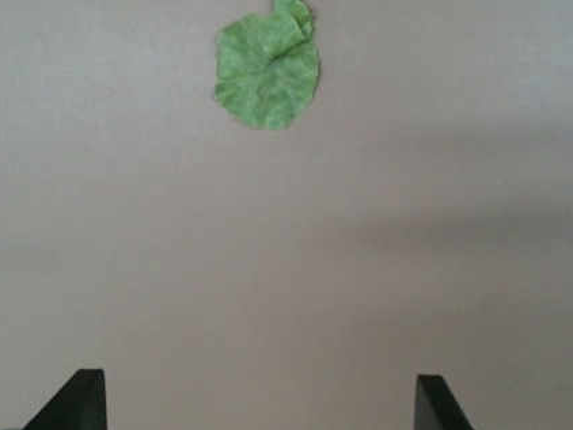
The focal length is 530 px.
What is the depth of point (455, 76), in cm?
52.8
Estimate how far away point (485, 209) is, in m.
0.552
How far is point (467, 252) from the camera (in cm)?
56.1
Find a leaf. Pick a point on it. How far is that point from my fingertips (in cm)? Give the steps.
Where the fingertips would meet: pixel (261, 399), depth ≈ 16.4 cm
Leaf: pixel (268, 72), depth ≈ 52.8 cm
Forward = object depth − fingertip depth = 52.8 − 16.4 = 36.4 cm
Right of the fingertips ≈ -1.6 cm
Down from the fingertips ≈ -19.1 cm
Total distance = √(forward² + right² + down²) = √(36.4² + (-1.6)² + (-19.1)²) = 41.1 cm
